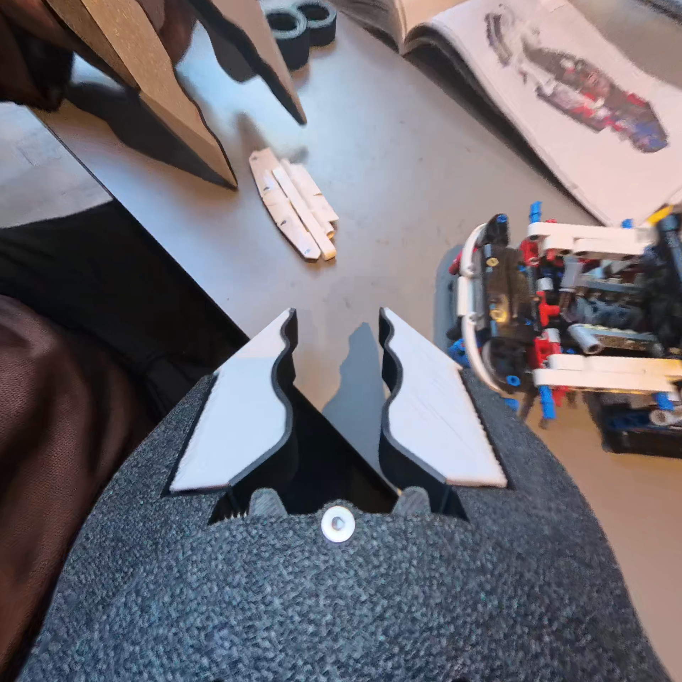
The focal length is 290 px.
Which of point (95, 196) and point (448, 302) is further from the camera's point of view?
point (95, 196)

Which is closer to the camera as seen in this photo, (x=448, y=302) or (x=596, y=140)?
(x=448, y=302)

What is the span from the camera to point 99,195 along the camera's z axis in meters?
1.008

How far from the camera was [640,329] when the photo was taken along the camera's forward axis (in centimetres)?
15.3

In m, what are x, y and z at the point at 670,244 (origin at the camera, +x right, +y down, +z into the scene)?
(0.132, -0.038, 0.114)

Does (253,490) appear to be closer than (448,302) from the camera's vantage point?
Yes

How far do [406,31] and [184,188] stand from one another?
0.242 m

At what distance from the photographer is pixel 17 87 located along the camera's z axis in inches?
7.91

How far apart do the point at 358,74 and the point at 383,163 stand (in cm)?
10.5

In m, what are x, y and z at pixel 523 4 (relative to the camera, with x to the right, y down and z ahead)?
(0.182, -0.335, 0.284)

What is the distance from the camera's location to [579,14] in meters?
0.292

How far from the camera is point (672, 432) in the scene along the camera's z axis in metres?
0.151

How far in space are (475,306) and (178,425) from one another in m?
0.147

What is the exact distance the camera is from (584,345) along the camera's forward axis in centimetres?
14.2

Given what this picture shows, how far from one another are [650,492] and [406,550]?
0.654 ft

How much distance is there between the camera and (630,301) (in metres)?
0.159

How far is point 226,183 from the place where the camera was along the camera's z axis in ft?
0.678
